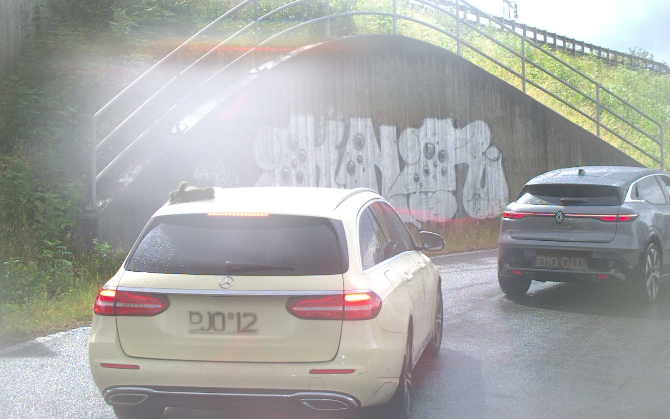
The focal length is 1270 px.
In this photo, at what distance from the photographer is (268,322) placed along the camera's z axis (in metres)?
6.83

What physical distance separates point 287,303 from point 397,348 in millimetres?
703

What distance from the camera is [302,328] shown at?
22.2 feet

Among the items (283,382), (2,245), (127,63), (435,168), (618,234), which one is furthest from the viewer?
(435,168)

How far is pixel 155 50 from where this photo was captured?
21256 mm

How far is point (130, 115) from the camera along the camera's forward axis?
755 inches

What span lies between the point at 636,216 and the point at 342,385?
25.9 feet

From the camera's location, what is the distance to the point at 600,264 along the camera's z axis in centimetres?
1376

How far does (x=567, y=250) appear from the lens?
1394 cm

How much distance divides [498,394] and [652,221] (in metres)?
5.31

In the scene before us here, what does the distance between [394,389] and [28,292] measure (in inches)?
326

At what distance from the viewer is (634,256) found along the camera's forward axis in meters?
13.7

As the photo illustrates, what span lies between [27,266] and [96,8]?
25.8ft

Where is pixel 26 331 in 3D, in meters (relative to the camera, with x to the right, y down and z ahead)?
(-3.00, 1.18, 12.36)

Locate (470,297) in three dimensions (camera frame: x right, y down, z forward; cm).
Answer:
(161, 103, 1503)

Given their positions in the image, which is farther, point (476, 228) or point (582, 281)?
point (476, 228)

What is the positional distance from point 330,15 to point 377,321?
16010 mm

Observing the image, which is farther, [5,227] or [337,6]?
[337,6]

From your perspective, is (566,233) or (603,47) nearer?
(566,233)

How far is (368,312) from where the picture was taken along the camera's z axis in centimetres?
686

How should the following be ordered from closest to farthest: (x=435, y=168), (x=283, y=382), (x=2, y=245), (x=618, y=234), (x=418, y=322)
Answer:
(x=283, y=382) < (x=418, y=322) < (x=618, y=234) < (x=2, y=245) < (x=435, y=168)

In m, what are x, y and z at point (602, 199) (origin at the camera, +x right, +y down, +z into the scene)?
(2.93, -0.11, 13.93)

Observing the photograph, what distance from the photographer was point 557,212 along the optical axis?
14048mm
